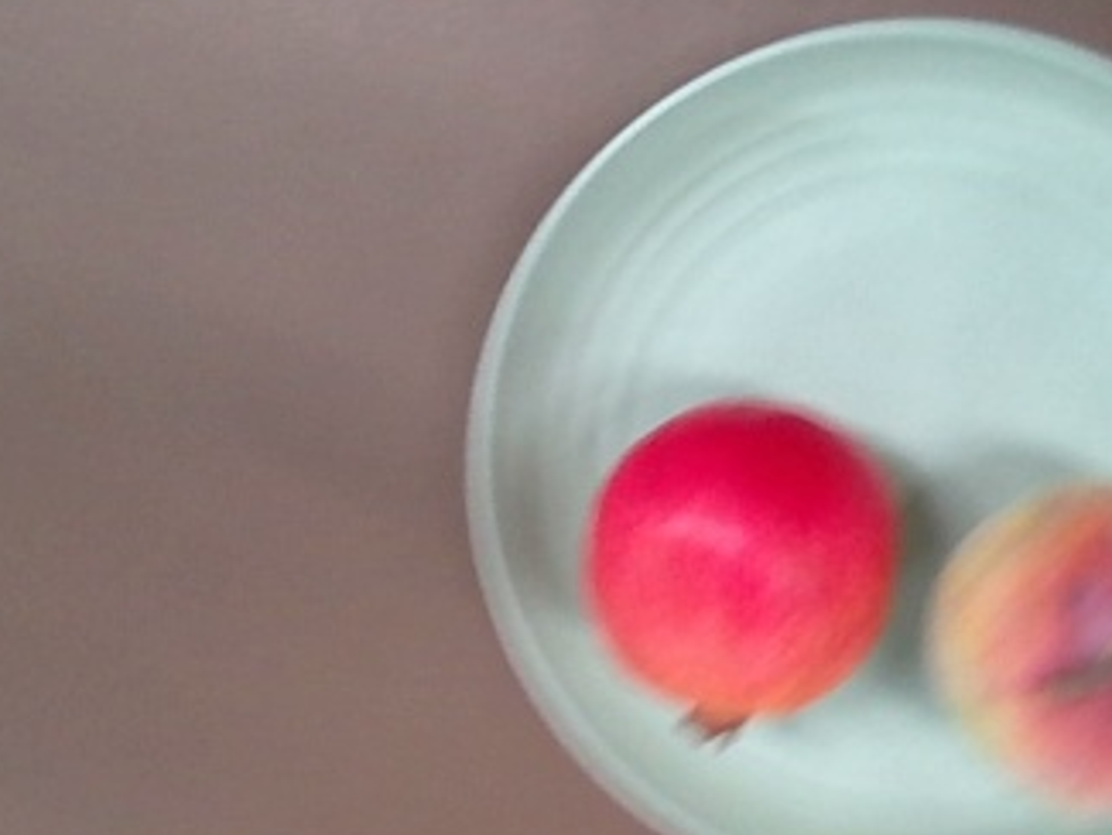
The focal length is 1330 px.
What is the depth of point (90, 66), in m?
0.378
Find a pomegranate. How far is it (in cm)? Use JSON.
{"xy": [747, 538], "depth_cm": 29.7}
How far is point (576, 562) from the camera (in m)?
0.367
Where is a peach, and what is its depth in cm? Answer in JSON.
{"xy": [1103, 658], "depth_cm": 28.9}
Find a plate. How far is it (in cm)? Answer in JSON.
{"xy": [952, 237], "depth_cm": 33.9}
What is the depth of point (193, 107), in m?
0.375
